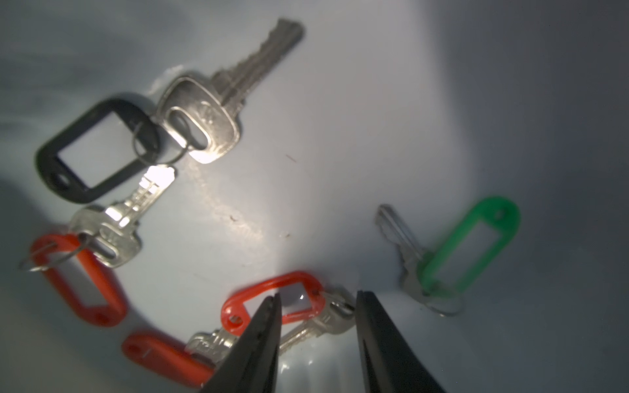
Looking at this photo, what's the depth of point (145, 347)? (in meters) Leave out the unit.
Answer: 0.108
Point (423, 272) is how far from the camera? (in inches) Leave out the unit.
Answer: 3.7
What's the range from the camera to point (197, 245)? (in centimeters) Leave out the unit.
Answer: 8.9
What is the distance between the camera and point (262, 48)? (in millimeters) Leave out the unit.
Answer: 70
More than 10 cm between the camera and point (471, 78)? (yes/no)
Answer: No.
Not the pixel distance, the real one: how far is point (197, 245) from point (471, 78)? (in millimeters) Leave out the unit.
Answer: 114
